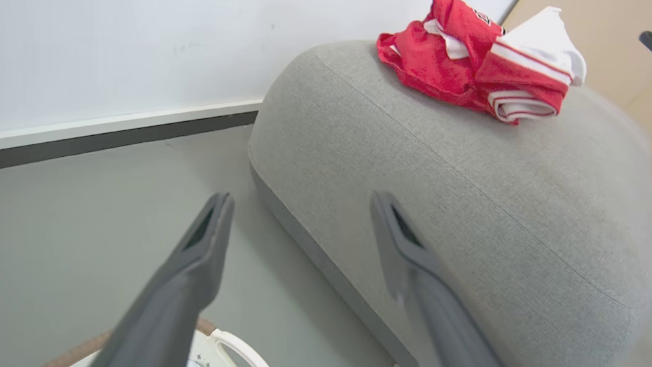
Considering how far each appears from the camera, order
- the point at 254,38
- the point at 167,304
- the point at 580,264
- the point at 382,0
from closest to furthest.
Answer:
the point at 167,304 < the point at 580,264 < the point at 254,38 < the point at 382,0

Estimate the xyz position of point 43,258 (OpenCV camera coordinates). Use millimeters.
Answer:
(-392, 106, 435)

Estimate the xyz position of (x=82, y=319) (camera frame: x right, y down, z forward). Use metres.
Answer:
(-0.311, 0.175, 0.406)

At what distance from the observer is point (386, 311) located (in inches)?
18.45

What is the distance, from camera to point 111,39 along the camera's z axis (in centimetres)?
49.1

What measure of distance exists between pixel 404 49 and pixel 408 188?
197 millimetres

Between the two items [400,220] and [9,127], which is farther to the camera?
[9,127]

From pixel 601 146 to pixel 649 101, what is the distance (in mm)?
929

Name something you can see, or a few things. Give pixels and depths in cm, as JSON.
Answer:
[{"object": "wall", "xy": [125, 12], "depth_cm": 47.9}]

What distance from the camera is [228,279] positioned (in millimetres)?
537

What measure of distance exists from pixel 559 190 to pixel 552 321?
0.14 m

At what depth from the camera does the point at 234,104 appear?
769mm

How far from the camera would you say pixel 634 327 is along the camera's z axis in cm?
35.6

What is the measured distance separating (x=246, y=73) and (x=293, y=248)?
0.39 metres

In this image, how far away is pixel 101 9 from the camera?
0.45m

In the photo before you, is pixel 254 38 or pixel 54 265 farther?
pixel 254 38

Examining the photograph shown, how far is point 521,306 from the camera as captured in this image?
0.36m

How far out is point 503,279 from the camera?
14.55 inches
